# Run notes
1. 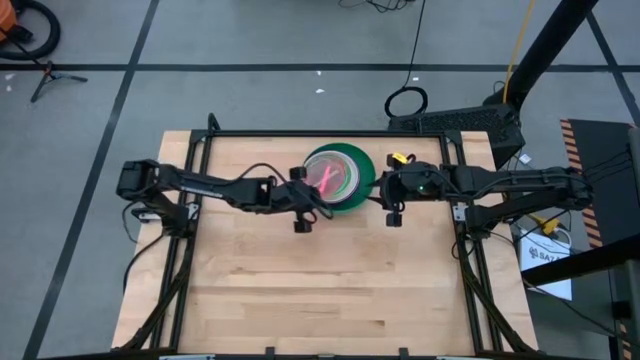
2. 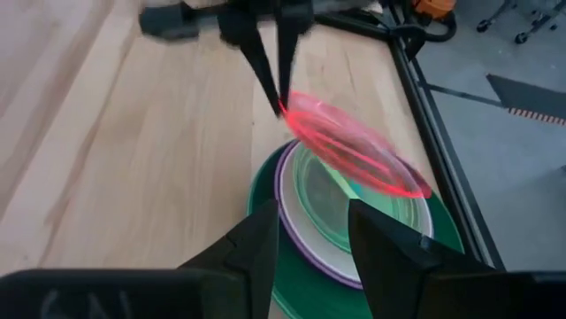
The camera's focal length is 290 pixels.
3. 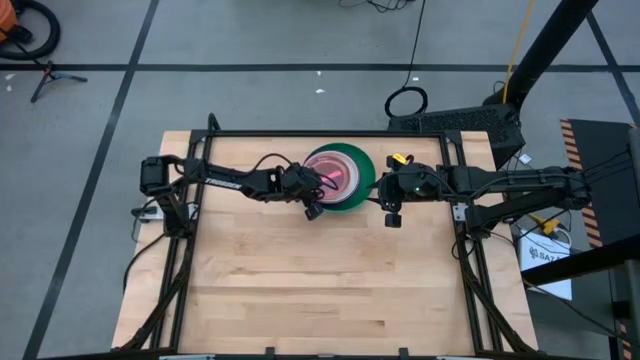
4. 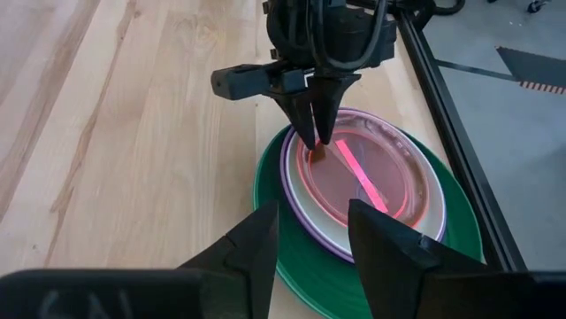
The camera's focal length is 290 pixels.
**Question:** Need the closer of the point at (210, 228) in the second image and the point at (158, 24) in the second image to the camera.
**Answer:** The point at (158, 24) in the second image is closer to the camera.

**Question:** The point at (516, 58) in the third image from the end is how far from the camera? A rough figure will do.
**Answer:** 300 cm, roughly.

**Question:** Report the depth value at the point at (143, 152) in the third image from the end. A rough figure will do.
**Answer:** Approximately 33 cm.

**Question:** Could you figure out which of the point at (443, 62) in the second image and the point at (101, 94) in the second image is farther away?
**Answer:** The point at (443, 62) in the second image.

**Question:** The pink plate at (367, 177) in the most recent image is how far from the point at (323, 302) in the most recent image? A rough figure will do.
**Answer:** Estimated: 14 cm.

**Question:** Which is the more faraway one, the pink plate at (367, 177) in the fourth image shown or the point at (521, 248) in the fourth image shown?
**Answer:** The point at (521, 248) in the fourth image shown is more distant.

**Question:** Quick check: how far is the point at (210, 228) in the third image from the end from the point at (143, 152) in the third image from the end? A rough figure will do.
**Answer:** 12 cm

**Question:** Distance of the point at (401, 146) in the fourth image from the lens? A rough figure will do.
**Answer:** It's roughly 35 cm from the lens.

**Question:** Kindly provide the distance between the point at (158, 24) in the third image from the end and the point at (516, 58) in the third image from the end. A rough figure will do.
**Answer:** approx 392 cm

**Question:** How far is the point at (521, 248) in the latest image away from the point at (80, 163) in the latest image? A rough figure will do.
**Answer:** They're about 192 cm apart.

